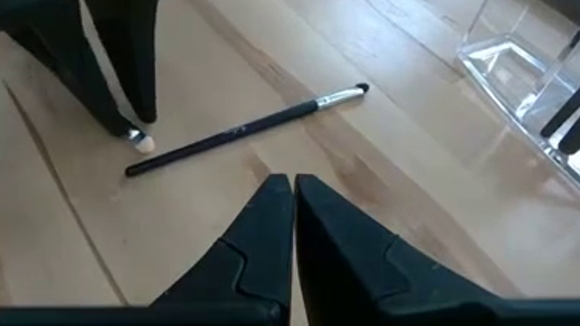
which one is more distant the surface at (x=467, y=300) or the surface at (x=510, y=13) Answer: Farther: the surface at (x=510, y=13)
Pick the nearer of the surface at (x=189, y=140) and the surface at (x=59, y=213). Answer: Looks like the surface at (x=59, y=213).
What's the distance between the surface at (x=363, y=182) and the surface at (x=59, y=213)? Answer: I get 13.9 centimeters.
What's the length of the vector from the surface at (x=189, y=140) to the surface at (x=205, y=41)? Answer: Best guess: 7.5 centimeters.
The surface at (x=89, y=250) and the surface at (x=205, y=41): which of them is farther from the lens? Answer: The surface at (x=205, y=41), by depth.
